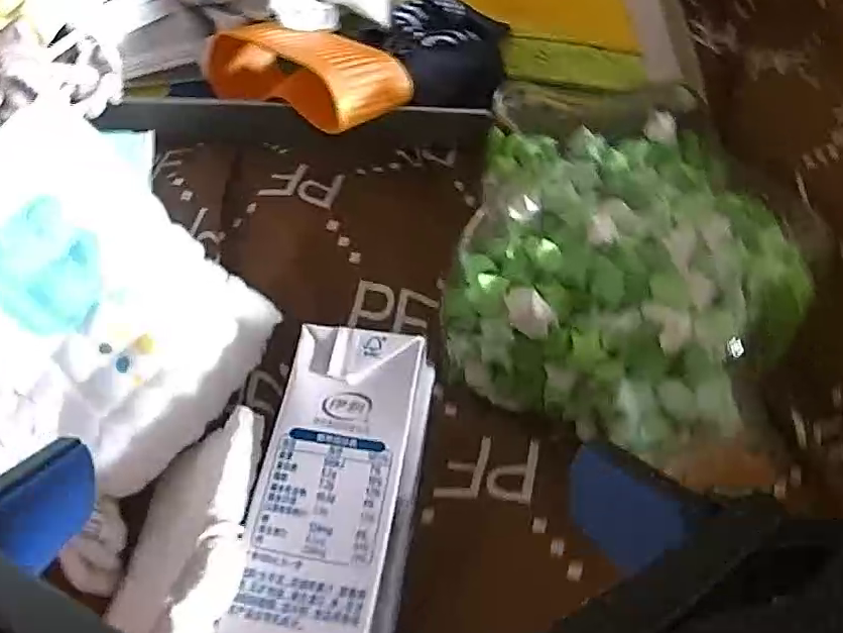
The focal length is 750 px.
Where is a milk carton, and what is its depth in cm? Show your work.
Location: (333, 505)
Endpoints: (259, 479), (413, 508)
Apparent size = √((413 − 259)² + (508 − 479)²) = 157 px
Physical size ≈ 4.3 cm
Distance = focal length × physical size / apparent size = 750 × 4.3 / 157 = 20.5 cm
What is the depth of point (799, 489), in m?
0.208
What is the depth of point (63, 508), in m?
0.115
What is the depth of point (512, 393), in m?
0.245
